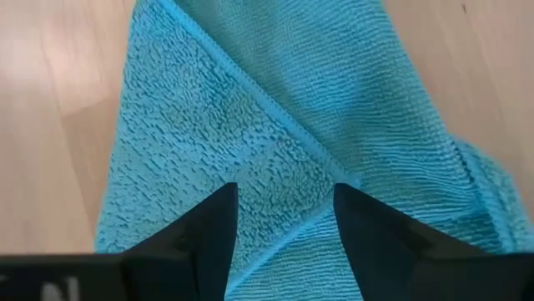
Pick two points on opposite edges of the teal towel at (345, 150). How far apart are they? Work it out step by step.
True size: about 16.2 cm
Edge pixels: (113, 150), (476, 150)
Size in pixels = 476 - 113 = 363 px
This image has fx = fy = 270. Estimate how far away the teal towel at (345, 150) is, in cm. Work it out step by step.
Distance from the camera = focal length * true size / size in pixels = 270 * 16.2 / 363 = 12.0 cm
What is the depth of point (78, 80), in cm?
15.7
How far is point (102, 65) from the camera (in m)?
0.151
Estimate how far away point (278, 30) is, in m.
0.116
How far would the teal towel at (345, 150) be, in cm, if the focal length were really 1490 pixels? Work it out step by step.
Distance from the camera = focal length * true size / size in pixels = 1490 * 16.2 / 363 = 66.5 cm
